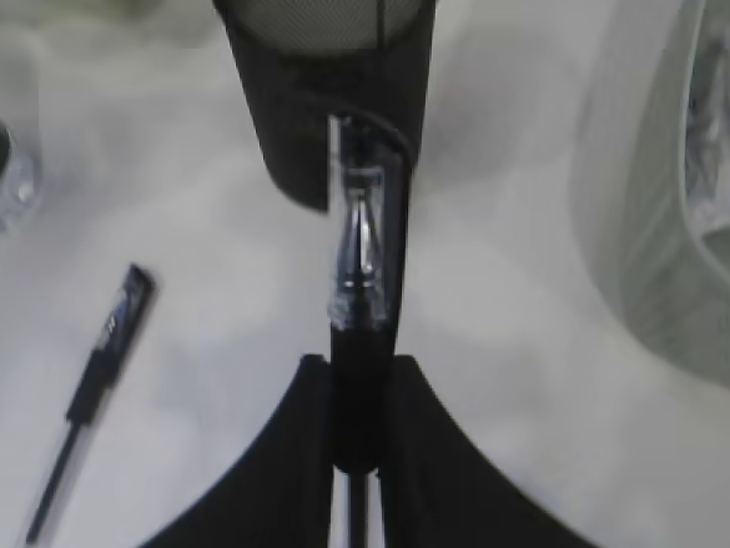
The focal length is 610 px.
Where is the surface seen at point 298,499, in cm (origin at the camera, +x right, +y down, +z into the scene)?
(-0.8, 2.6, 7.3)

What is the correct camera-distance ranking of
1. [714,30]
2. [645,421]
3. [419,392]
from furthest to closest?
[714,30], [645,421], [419,392]

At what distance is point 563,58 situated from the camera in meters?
0.32

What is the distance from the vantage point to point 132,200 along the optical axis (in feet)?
0.97

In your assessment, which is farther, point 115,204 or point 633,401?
point 115,204

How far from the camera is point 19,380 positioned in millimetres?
266

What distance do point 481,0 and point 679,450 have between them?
24.3 cm

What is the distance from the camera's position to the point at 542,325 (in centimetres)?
26.6

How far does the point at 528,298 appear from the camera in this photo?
0.27 meters

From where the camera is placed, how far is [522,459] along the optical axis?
0.25m

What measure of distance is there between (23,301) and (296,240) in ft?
0.41

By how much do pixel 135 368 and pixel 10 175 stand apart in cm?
10.6

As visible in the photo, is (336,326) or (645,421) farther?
(645,421)

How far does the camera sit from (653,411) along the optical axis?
0.25m

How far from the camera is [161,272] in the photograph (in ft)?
0.93

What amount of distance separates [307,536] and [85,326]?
9.43 inches

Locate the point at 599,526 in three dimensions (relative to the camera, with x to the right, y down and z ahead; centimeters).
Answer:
(8.8, 9.4, 23.7)

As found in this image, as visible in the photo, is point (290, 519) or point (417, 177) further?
point (417, 177)

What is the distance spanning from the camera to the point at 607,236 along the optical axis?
0.918ft

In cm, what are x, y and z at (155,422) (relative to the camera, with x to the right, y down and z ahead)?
(-8.7, 6.1, 25.7)

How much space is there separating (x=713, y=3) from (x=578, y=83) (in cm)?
6.7

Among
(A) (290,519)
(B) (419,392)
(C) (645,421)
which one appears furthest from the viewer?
(C) (645,421)

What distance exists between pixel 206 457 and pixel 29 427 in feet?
0.25
